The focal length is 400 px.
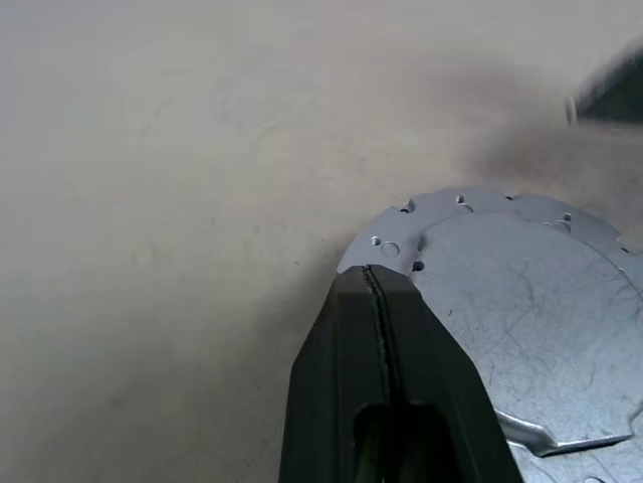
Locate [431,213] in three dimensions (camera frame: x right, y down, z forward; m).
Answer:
(0.034, -0.009, 0.122)

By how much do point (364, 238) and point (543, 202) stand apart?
0.205 feet

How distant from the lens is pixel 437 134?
21.0 cm

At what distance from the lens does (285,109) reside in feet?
0.739

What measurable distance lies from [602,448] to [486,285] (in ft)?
0.131

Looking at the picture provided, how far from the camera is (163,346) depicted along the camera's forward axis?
0.128 metres

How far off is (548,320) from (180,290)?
0.386 feet

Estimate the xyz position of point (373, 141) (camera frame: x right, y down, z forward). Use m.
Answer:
(0.027, -0.054, 0.208)

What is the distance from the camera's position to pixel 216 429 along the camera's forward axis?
0.110 meters

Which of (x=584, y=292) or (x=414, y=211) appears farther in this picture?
(x=414, y=211)

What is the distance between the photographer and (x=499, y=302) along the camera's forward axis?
0.096m

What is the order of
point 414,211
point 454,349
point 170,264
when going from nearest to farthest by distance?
1. point 454,349
2. point 414,211
3. point 170,264

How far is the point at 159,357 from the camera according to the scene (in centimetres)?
12.5

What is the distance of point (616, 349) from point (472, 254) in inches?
1.50

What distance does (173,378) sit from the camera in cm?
12.0

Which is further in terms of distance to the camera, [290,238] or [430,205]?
[290,238]

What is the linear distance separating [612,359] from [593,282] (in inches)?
0.87

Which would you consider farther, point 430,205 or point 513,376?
point 430,205

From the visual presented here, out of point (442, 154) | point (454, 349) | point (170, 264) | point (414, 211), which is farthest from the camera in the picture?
point (442, 154)

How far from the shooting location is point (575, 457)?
7.5cm

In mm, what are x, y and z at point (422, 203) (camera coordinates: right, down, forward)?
(32, -13, 126)

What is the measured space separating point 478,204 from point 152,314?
0.115 m

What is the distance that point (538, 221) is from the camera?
11.9cm
